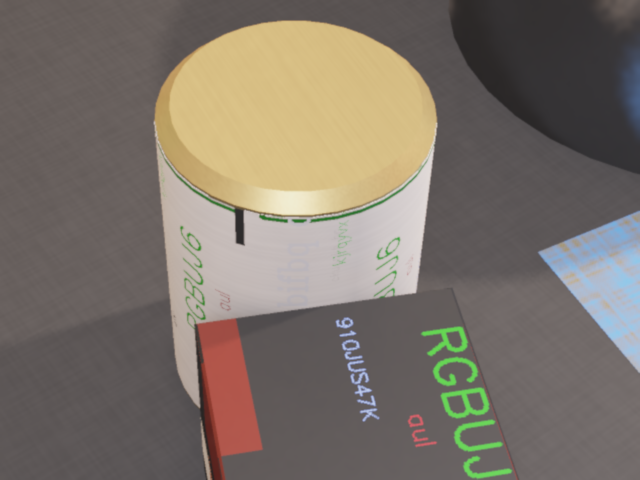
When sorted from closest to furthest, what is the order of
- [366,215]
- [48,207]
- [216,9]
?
1. [366,215]
2. [48,207]
3. [216,9]

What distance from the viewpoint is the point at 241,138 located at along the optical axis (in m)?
0.340

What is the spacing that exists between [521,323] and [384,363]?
0.370 feet

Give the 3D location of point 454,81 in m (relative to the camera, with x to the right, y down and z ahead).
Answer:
(0.052, -0.062, 0.523)

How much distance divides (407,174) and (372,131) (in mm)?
15

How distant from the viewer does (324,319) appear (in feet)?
1.151

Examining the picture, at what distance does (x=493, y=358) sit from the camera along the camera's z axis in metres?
0.433

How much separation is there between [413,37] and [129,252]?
157mm

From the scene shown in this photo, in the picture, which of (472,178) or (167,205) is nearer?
(167,205)

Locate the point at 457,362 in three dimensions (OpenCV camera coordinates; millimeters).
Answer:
(35, 31, 343)

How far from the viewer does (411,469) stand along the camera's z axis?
0.321 m

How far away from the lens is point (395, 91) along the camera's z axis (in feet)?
1.158

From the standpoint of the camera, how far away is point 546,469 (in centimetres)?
40.5

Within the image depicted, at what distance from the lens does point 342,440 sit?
0.326 metres

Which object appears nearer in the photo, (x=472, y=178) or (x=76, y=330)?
(x=76, y=330)

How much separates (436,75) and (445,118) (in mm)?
25

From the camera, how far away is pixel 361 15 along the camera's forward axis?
1.800 ft

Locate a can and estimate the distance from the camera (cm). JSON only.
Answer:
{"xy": [289, 175], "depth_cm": 33.1}
